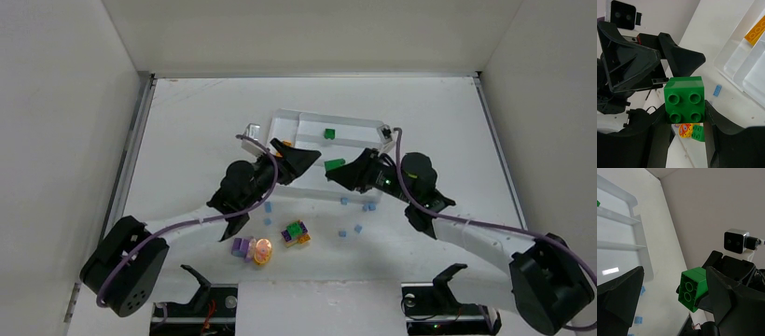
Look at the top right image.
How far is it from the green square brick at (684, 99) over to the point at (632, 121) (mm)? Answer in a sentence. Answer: A straight line from the green square brick at (684, 99) to the point at (632, 121) would be 413 millimeters long.
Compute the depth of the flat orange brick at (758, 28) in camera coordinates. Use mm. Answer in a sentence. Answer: As far as I can tell, the flat orange brick at (758, 28) is 296 millimeters from the camera.
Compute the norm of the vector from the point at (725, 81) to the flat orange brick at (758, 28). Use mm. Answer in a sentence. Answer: Measured point to point, the point at (725, 81) and the flat orange brick at (758, 28) are 146 millimeters apart.
